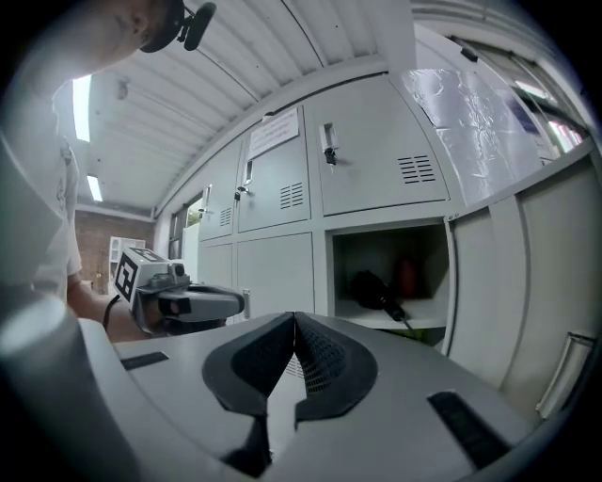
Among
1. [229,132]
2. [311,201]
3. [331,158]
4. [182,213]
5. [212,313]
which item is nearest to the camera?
[212,313]

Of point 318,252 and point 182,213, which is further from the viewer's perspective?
point 182,213

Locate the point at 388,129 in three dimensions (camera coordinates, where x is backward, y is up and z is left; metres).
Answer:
(-0.252, 0.263, -0.210)

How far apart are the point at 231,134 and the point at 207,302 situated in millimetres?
1854

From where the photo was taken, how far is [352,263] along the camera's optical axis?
62.1 centimetres

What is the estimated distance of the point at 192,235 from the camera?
224.4cm

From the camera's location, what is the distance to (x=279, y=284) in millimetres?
353

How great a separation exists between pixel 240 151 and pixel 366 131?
0.49m

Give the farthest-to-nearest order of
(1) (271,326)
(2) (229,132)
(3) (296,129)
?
(2) (229,132) > (3) (296,129) > (1) (271,326)

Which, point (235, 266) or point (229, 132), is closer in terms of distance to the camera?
point (235, 266)

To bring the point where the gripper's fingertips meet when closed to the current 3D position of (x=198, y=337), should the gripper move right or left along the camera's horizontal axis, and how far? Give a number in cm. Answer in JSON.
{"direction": "left", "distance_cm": 4.6}

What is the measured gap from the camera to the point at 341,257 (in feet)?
1.91

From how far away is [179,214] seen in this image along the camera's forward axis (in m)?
2.84

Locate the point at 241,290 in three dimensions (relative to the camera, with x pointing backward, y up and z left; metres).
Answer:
(-0.419, -0.158, 0.187)

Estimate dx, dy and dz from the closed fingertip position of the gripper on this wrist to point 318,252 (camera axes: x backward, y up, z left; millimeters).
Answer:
(-206, 26, -48)

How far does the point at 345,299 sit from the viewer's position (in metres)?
0.48

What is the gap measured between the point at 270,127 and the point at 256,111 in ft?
3.63

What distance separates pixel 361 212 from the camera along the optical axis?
0.28 m

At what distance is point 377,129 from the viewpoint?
0.27 metres

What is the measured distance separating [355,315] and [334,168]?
0.37 m

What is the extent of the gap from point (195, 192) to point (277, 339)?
303.5cm

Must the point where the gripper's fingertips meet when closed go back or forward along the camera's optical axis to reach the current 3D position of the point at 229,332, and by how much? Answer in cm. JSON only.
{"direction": "back", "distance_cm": 3.8}

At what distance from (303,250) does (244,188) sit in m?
0.29

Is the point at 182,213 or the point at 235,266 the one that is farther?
the point at 182,213

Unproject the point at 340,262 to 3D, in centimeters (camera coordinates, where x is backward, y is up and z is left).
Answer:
(-54.9, -8.5, -15.8)

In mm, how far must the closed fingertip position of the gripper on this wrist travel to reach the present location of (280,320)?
14

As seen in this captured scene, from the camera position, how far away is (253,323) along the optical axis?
0.286ft
